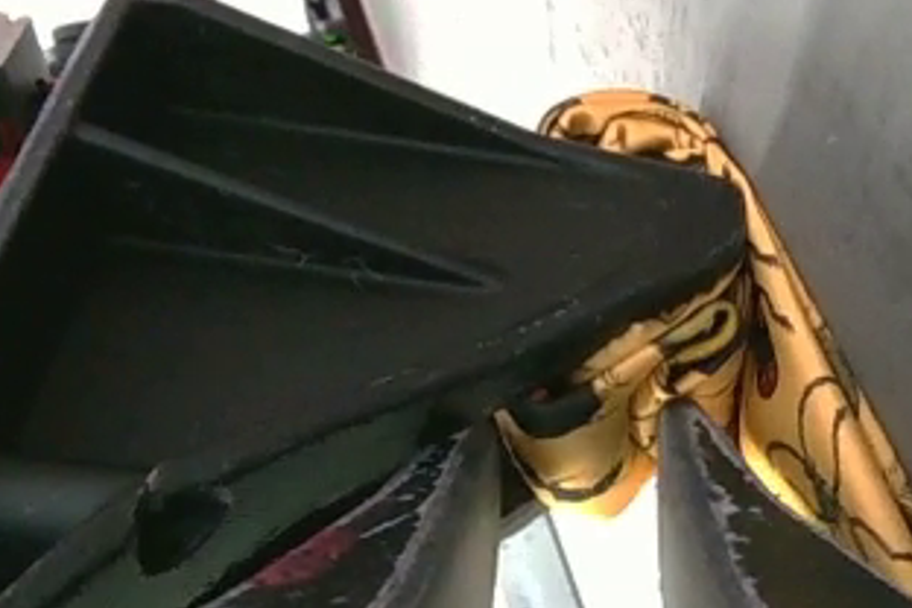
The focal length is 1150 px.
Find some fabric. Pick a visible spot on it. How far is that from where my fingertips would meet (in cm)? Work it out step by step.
Where the fingertips would meet: pixel (575, 422), depth: about 14.9 cm
Fabric: pixel (752, 352), depth: about 14.8 cm
Ahead = object depth - fingertip depth = 14.8 - 14.9 = -0.1 cm
Right of the fingertips: about 2.3 cm
Down from the fingertips: about -0.9 cm
Distance = sqrt(ahead^2 + right^2 + down^2) = sqrt((-0.1)^2 + 2.3^2 + (-0.9)^2) = 2.5 cm
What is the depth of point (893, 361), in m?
0.125
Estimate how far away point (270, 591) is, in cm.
8.6
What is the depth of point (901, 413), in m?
0.125
